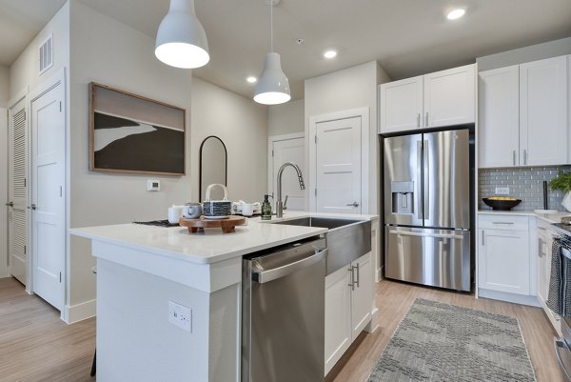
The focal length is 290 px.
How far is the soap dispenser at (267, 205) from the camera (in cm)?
215.8
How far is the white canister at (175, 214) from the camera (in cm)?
162.6
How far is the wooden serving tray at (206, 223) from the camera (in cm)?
135.8
